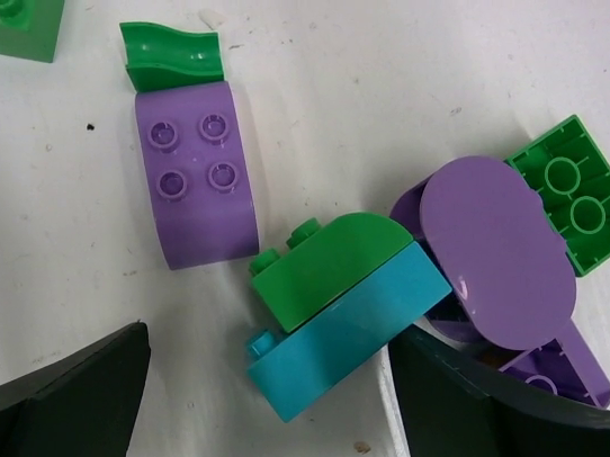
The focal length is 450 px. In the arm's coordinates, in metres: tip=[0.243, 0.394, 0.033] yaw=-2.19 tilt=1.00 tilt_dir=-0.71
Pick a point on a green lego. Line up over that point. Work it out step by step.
Green lego: pixel (591, 211)
Spot straight below the gripper: (269, 330)
Offset right in the picture ≈ 0.111 m
Offset up in the picture ≈ 0.040 m
Picture right, in the arm's axes = (cos(yaw), sin(yaw)) = (cos(-2.19), sin(-2.19)) = (-0.580, -0.814)
Picture up, in the arm's axes = (-sin(yaw), cos(yaw)) = (0.814, -0.580)
Move = offset right × picture right + offset up × picture up = 0.111 × (-0.580, -0.814) + 0.040 × (0.814, -0.580) = (-0.032, -0.114) m
New position = tip + move = (0.243, 0.394) + (-0.032, -0.114) = (0.211, 0.280) m
Distance to move = √((-0.032)² + (-0.114)²) = 0.118 m
Lined up before moving (within 0.02 m)? 0.118 ≥ 0.02, so no
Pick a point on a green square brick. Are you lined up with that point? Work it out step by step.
Green square brick: pixel (20, 28)
Spot straight below the gripper: (269, 330)
Offset right in the picture ≈ -0.080 m
Offset up in the picture ≈ 0.094 m
Picture right, in the arm's axes = (cos(yaw), sin(yaw)) = (cos(-2.19), sin(-2.19)) = (-0.580, -0.814)
Picture up, in the arm's axes = (-sin(yaw), cos(yaw)) = (0.814, -0.580)
Move = offset right × picture right + offset up × picture up = -0.080 × (-0.580, -0.814) + 0.094 × (0.814, -0.580) = (0.123, 0.011) m
New position = tip + move = (0.243, 0.394) + (0.123, 0.011) = (0.366, 0.405) m
Distance to move = √(0.123² + 0.011²) = 0.123 m
Lined up (within 0.02 m)? 0.123 ≥ 0.02, so no
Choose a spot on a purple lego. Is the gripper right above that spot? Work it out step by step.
Purple lego: pixel (198, 185)
Spot straight below the gripper: (269, 330)
Offset right in the picture ≈ -0.024 m
Offset up in the picture ≈ 0.046 m
Picture right, in the arm's axes = (cos(yaw), sin(yaw)) = (cos(-2.19), sin(-2.19)) = (-0.580, -0.814)
Picture up, in the arm's axes = (-sin(yaw), cos(yaw)) = (0.814, -0.580)
Move = offset right × picture right + offset up × picture up = -0.024 × (-0.580, -0.814) + 0.046 × (0.814, -0.580) = (0.051, -0.007) m
New position = tip + move = (0.243, 0.394) + (0.051, -0.007) = (0.294, 0.387) m
Distance to move = √(0.051² + (-0.007)²) = 0.051 m
Lined up (within 0.02 m)? 0.051 ≥ 0.02, so no
